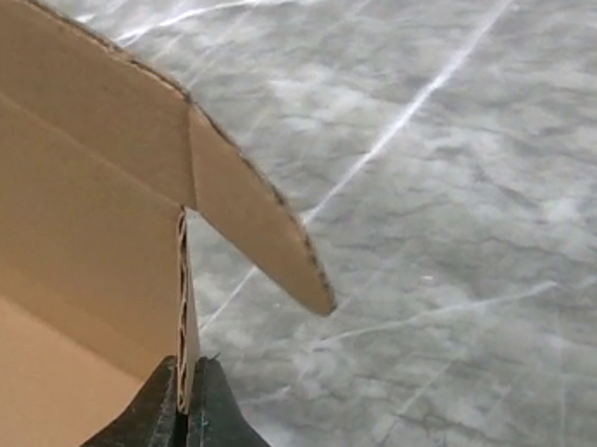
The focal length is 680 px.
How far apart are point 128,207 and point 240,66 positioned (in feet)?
0.540

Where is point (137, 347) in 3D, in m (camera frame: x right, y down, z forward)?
(-0.049, 0.038, 0.201)

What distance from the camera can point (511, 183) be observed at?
0.899 ft

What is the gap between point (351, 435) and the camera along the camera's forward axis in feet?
0.792

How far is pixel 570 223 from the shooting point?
27.0cm

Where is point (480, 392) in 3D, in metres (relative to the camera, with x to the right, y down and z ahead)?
(0.065, 0.061, 0.248)

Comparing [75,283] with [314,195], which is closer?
[75,283]

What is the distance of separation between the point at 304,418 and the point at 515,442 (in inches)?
2.92

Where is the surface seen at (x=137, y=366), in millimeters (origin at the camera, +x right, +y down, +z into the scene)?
(-53, 47, 215)

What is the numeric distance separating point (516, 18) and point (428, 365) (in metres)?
0.148

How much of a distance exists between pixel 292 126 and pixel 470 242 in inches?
3.23

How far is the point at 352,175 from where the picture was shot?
273 millimetres

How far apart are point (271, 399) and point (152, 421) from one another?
14.8 centimetres

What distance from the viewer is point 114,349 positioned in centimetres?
21.5

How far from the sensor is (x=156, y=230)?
136 millimetres

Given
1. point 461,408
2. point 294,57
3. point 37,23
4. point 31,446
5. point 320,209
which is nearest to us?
point 37,23

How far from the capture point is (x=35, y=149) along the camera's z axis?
13.4 centimetres

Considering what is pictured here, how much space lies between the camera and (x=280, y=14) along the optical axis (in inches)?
11.59

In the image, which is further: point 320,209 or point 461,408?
point 320,209

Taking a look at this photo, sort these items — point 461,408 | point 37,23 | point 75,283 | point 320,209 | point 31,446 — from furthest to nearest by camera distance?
point 320,209 > point 461,408 > point 31,446 > point 75,283 > point 37,23

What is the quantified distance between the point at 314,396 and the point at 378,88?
0.125m

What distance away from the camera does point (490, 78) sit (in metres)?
0.288

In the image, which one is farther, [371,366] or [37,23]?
[371,366]
